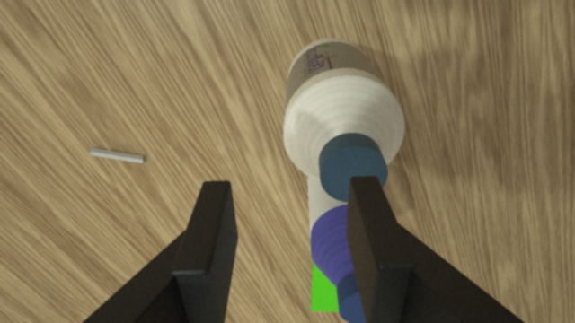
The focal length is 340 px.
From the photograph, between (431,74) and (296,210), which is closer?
(431,74)

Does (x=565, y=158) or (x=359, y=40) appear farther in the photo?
(x=565, y=158)

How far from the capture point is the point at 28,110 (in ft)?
0.931

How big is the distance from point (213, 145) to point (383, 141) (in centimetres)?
17.3

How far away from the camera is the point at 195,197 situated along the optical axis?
0.327 metres

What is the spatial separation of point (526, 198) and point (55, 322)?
1.849 feet

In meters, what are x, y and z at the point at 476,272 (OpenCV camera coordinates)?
(0.205, 0.121, 0.369)

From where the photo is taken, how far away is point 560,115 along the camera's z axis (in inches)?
10.76

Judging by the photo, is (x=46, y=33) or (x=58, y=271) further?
(x=58, y=271)

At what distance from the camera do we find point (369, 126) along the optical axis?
16.0 centimetres

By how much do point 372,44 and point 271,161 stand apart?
0.415ft

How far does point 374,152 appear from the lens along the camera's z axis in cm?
14.4

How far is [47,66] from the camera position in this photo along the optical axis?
264mm

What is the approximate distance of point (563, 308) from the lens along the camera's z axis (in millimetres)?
396

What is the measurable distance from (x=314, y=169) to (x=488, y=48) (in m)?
0.174

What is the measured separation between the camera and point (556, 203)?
31.8cm

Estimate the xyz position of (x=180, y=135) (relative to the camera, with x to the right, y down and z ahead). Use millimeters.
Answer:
(-92, -22, 292)
